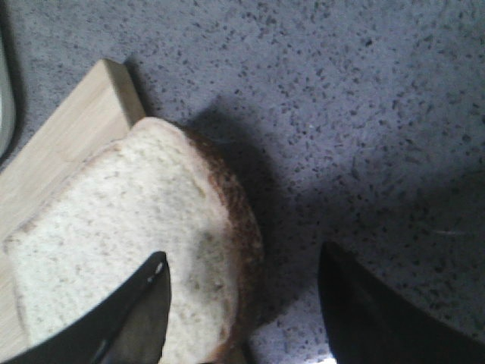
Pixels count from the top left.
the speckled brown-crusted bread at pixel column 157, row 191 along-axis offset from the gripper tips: 3.9 centimetres
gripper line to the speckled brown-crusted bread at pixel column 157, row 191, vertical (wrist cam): 1.2 centimetres up
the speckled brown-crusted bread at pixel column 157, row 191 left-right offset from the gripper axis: 3.6 centimetres left
